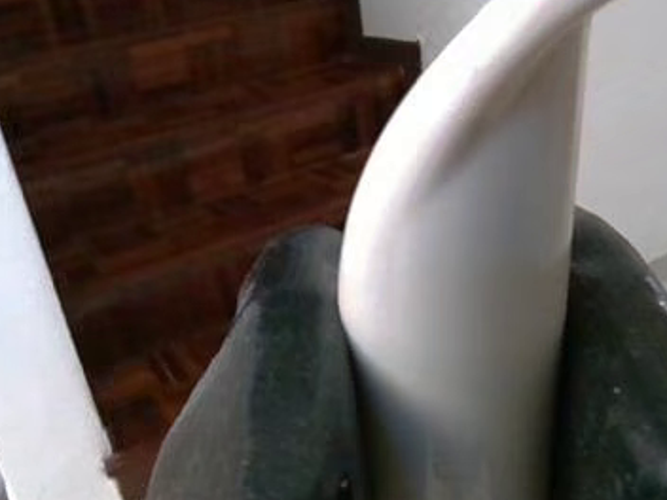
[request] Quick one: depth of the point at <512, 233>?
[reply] Estimated at 6.1 cm.
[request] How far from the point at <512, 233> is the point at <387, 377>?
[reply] About 1.7 cm apart.
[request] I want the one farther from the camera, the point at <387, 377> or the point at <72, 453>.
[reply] It's the point at <72, 453>.
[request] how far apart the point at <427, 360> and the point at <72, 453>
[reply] Roughly 113.4 cm.
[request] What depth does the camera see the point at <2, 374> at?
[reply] 101.1 cm from the camera.
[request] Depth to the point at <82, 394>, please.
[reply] Roughly 107.3 cm from the viewpoint.
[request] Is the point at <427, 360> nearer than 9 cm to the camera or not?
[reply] Yes.
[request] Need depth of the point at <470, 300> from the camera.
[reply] It's roughly 6.3 cm from the lens.
